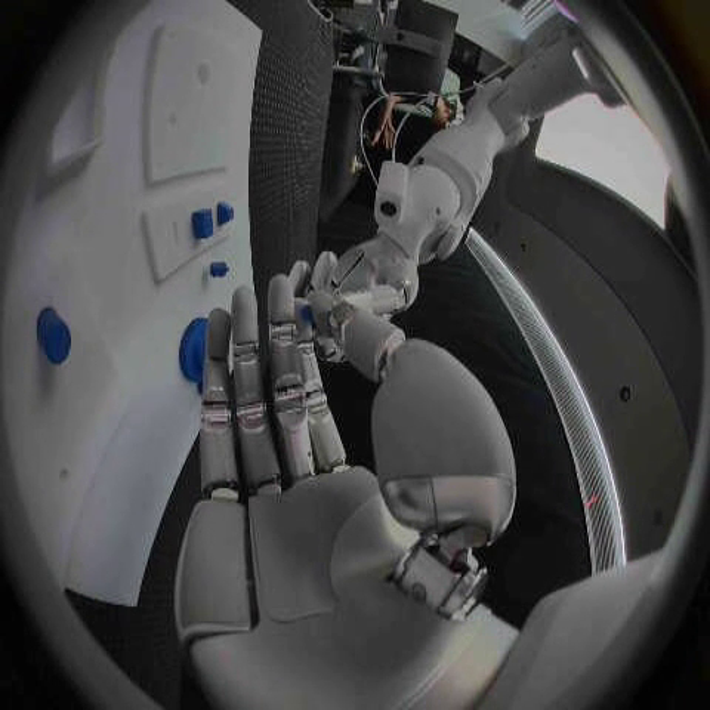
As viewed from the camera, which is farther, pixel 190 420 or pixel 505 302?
pixel 505 302

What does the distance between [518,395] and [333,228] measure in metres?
1.890

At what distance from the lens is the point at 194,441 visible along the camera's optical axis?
8.11 inches

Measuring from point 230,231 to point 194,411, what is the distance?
188mm

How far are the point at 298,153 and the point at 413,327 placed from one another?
1024 mm

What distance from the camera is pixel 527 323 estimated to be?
4.897 feet

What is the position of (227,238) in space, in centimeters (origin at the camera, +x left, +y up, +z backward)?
(15.5, 11.7, -20.6)

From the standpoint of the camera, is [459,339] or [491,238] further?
[491,238]

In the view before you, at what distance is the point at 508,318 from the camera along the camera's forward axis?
1.588 metres

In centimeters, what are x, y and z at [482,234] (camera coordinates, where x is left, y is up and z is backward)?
(-181.7, 131.0, -216.3)

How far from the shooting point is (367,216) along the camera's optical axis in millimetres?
2156

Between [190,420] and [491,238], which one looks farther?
[491,238]

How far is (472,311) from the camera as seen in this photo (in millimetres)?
1482

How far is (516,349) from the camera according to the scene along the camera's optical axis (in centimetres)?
132.9

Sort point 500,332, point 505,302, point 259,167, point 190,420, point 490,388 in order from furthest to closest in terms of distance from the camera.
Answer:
point 505,302, point 500,332, point 490,388, point 259,167, point 190,420

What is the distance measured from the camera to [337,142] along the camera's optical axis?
0.944 metres

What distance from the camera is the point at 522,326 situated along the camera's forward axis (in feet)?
5.087

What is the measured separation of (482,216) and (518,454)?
2.548 meters

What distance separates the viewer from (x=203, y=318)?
191 millimetres

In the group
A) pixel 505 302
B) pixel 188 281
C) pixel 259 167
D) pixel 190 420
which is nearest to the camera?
pixel 188 281

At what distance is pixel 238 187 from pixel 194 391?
0.213m

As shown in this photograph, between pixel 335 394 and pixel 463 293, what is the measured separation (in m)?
1.471

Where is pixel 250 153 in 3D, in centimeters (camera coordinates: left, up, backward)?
(13.5, 22.0, -19.7)
